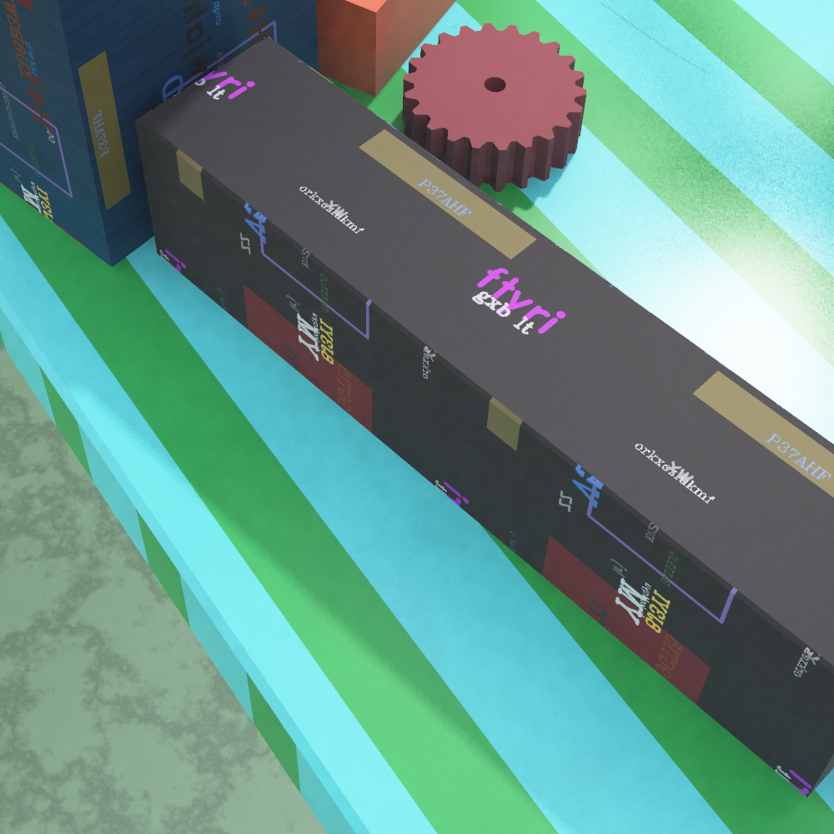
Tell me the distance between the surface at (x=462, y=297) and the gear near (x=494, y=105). ~3.8 in.
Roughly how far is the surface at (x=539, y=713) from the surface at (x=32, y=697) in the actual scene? ~41.3 in.
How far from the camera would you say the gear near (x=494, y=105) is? ~15.8 in.
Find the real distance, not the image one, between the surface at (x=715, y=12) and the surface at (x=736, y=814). ~9.5 in.
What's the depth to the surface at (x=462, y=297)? ~12.7 in.
